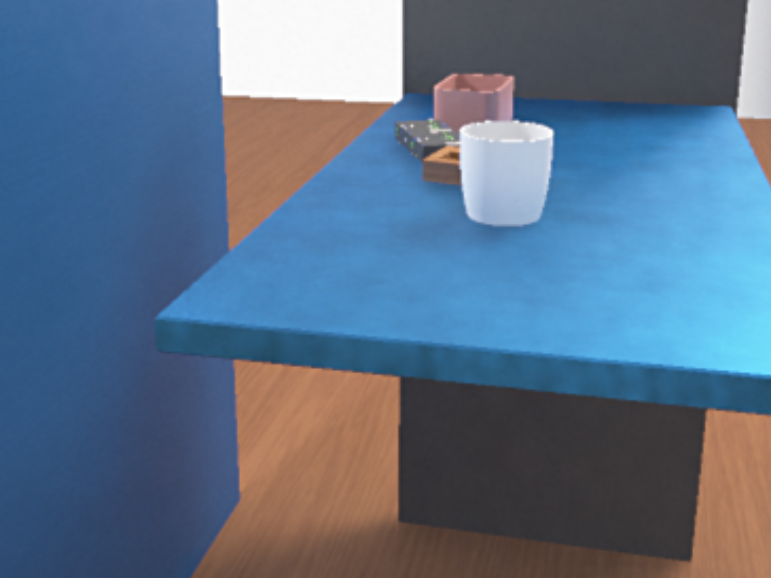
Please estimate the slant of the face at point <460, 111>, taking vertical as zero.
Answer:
0 degrees
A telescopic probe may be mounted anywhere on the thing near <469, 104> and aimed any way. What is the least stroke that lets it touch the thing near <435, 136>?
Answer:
0.010 m
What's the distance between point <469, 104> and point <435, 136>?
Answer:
0.113 m
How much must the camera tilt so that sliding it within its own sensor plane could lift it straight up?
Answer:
21 degrees
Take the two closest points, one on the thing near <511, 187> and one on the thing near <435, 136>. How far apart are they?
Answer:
0.136 m
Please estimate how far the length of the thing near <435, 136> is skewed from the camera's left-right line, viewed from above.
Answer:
77 degrees
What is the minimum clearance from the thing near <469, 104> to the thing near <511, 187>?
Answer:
0.259 m
